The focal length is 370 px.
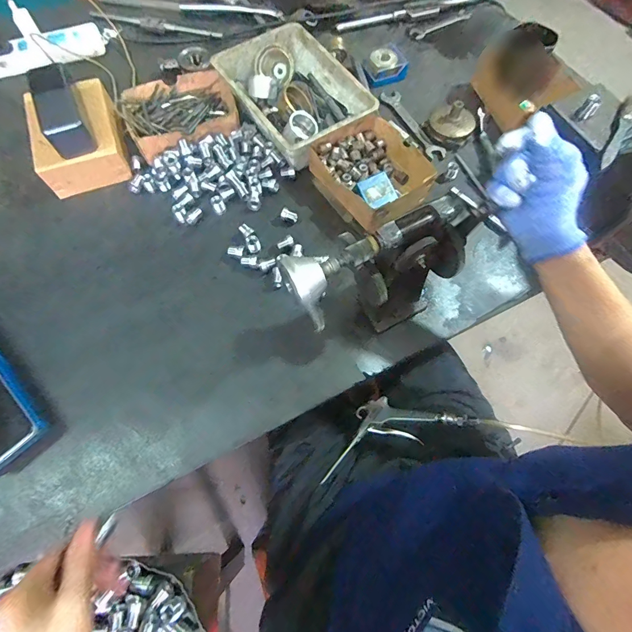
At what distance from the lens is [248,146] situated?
1.997 ft

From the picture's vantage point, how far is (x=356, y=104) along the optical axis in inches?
24.09

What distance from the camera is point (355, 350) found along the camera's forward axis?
0.485 meters

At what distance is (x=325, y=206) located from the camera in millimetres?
602

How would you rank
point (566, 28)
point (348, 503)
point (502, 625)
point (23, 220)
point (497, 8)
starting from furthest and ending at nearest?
point (566, 28) → point (497, 8) → point (23, 220) → point (348, 503) → point (502, 625)

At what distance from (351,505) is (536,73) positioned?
0.735 metres

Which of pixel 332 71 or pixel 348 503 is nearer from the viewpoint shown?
pixel 348 503

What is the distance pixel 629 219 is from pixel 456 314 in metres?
0.266

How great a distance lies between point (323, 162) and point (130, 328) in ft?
1.229

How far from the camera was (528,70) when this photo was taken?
0.605 metres

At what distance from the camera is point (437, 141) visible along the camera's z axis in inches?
24.83

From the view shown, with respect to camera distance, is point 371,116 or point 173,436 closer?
point 173,436

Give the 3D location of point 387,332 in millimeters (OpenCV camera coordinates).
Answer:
(98, 23, 502)

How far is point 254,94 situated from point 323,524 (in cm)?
66.3

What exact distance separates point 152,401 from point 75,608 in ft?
0.738

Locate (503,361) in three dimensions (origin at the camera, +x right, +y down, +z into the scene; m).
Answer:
(0.576, 0.139, 1.134)

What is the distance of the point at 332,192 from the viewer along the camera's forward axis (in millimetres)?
584

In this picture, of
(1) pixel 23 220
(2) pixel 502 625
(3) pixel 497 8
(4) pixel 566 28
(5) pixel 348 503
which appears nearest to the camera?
(2) pixel 502 625

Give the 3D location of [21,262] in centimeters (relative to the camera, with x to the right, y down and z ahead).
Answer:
(-42.7, -7.7, 53.6)

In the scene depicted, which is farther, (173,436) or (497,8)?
(497,8)

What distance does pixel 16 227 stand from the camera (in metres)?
0.569

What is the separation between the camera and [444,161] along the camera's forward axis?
622 millimetres

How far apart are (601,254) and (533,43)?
344mm
